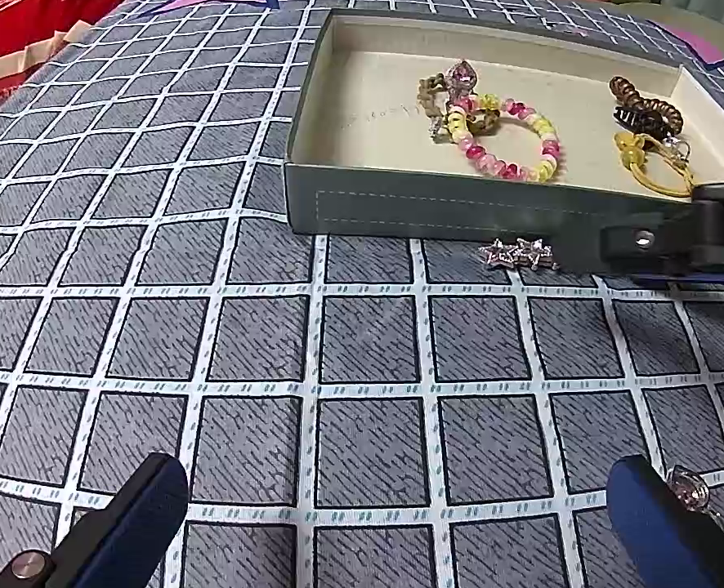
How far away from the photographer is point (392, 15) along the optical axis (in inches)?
12.90

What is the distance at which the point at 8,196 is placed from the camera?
0.770 feet

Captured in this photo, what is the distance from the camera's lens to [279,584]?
4.84 inches

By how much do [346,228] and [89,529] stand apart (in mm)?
158

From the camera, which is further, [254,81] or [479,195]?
[254,81]

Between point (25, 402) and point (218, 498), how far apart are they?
8.7cm

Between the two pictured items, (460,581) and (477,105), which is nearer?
(460,581)

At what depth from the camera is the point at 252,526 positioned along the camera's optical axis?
134mm

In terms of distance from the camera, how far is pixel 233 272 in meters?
0.198

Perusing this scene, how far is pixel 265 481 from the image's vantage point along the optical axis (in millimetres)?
143

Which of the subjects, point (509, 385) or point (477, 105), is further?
point (477, 105)

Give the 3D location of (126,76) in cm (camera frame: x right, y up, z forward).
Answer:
(-18.2, 16.7, 33.1)

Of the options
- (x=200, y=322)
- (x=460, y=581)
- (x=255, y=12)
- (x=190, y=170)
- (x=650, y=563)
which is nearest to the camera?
(x=650, y=563)

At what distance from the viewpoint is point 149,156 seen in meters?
0.255

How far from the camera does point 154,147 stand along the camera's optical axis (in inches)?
10.25

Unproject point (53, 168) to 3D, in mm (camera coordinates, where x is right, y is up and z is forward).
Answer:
(-183, 75, 251)

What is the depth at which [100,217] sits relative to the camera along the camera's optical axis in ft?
0.724

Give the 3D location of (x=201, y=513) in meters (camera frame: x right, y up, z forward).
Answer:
(-0.049, -0.065, 0.136)

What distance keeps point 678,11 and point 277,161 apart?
1209mm

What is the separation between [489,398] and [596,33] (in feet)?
1.551

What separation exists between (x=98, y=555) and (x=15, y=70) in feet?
4.165

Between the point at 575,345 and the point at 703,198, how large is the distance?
9.4 centimetres

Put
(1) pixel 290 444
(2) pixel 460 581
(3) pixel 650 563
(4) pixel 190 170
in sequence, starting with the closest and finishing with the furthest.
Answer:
1. (3) pixel 650 563
2. (2) pixel 460 581
3. (1) pixel 290 444
4. (4) pixel 190 170
